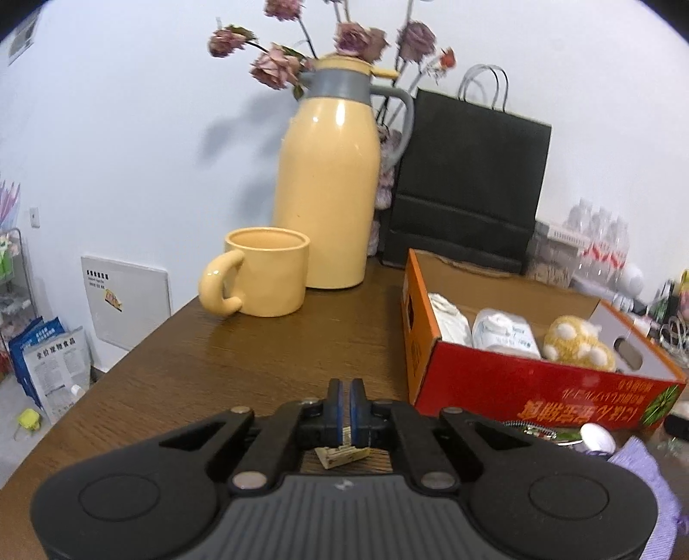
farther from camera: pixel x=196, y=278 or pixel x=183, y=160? pixel x=196, y=278
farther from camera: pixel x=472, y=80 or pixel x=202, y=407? pixel x=472, y=80
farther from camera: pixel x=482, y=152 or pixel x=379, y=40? pixel x=482, y=152
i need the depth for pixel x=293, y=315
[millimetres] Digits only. 356
